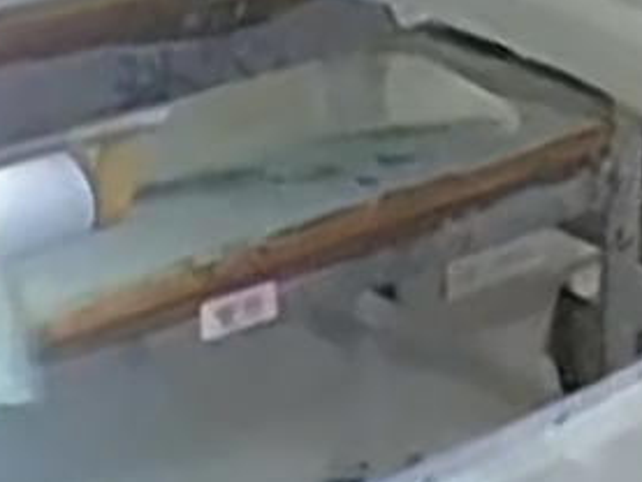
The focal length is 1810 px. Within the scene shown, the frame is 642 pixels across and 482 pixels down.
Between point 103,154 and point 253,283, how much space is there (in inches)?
9.54

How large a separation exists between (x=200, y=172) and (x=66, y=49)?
0.35 metres

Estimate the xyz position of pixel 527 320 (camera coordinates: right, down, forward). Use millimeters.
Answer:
(146, 57, 1296)

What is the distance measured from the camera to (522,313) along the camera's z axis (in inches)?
50.86

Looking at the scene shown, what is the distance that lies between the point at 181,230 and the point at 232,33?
301 millimetres

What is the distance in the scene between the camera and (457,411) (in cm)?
98.7

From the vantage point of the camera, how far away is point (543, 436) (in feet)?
0.71

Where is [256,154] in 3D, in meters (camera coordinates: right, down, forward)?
(-0.029, -0.038, 0.794)

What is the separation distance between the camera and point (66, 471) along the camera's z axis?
2.896ft

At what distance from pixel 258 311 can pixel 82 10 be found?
1.029 feet

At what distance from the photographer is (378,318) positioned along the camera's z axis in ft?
3.53

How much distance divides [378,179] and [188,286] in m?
0.11

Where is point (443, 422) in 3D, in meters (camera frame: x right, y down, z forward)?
(0.067, 0.100, 0.992)

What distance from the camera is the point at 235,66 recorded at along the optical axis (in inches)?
19.64

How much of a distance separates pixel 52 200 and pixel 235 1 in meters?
0.08

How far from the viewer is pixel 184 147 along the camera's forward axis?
80.9 cm

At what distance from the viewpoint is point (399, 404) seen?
3.317 ft

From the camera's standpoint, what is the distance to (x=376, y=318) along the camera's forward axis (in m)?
1.08
